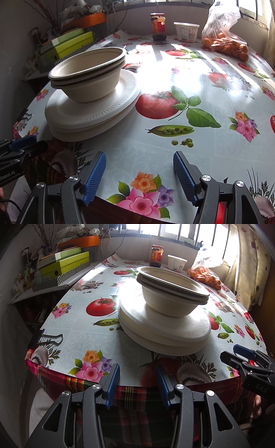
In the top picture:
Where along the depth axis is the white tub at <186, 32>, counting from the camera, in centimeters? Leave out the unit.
42.8
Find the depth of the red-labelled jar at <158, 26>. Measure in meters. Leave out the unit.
0.452
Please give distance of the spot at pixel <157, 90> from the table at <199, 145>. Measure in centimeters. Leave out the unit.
11.8
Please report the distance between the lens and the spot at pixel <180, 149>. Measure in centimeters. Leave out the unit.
12.8
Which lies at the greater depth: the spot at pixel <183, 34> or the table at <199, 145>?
spot at pixel <183, 34>
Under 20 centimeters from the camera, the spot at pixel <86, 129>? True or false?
true
